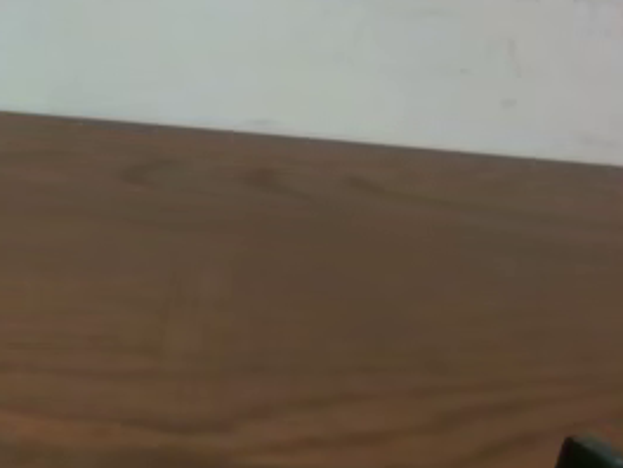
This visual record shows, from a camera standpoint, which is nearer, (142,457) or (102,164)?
(142,457)

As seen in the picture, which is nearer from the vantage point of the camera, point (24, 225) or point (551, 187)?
point (24, 225)

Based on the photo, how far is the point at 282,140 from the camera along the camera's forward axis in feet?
2.010

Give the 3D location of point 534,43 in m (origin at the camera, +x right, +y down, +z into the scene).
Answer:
(0.164, -0.144, 0.626)

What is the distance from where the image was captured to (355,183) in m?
0.570

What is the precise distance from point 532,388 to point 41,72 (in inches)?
15.93

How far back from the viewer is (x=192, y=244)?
45.4cm

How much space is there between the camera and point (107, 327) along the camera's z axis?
372 mm

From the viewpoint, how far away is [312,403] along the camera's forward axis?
35.6 centimetres

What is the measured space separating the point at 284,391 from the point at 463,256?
18.8cm

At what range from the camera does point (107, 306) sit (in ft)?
1.270

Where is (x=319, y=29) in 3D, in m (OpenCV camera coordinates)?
(0.004, -0.153, 0.589)

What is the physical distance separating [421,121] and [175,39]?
0.680 ft

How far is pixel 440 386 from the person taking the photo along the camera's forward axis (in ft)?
1.268

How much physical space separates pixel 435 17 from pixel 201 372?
36.1cm

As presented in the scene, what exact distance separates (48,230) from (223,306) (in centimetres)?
11.9

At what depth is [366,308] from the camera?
17.04 inches

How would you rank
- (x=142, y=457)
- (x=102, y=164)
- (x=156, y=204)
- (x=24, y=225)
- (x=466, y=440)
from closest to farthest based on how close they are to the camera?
(x=142, y=457) → (x=466, y=440) → (x=24, y=225) → (x=156, y=204) → (x=102, y=164)

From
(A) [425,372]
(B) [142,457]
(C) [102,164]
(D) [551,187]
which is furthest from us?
(D) [551,187]

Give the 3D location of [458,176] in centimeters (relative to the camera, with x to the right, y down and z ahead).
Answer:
(10.7, -4.4, 61.1)

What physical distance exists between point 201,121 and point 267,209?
5.30 inches

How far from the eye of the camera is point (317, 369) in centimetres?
37.9
